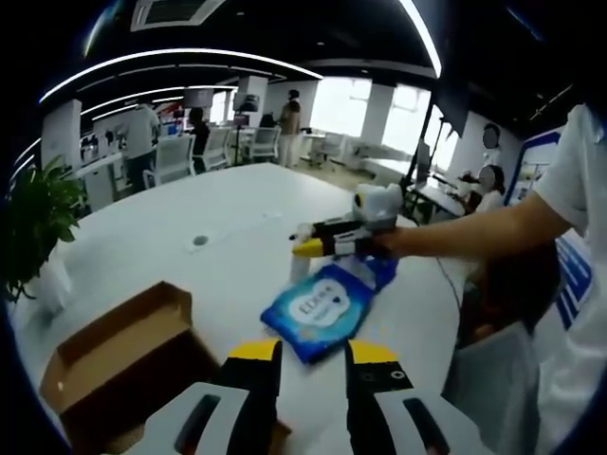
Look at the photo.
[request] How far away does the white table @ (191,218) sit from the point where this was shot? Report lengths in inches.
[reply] 20.7 inches
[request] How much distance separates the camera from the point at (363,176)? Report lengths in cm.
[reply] 447.7 centimeters
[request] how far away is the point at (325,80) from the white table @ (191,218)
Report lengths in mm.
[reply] 5934 millimeters
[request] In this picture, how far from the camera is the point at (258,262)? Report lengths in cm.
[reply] 42.8 centimeters
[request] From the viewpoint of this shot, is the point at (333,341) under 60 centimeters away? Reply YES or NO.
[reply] YES
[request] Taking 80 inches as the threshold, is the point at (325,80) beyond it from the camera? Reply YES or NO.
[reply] YES
